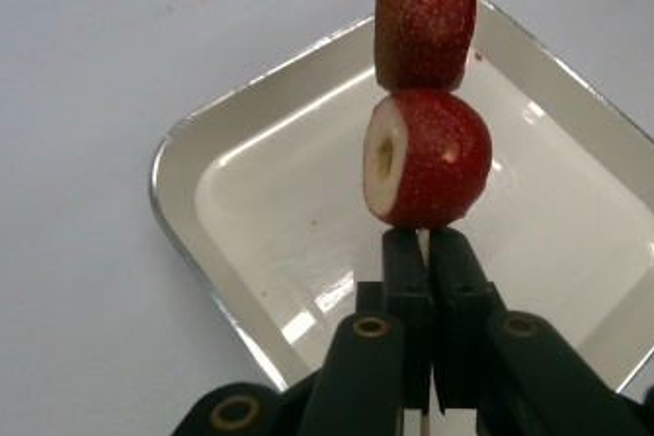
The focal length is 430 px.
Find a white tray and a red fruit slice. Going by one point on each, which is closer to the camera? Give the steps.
White tray: at (590, 225), depth ~ 15.6 cm
Red fruit slice: at (426, 151), depth ~ 8.6 cm
Compare the depths: 8.6 < 15.6
Closer: red fruit slice
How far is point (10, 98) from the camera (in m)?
0.16
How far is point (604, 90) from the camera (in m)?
0.18
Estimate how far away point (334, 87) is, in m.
0.17
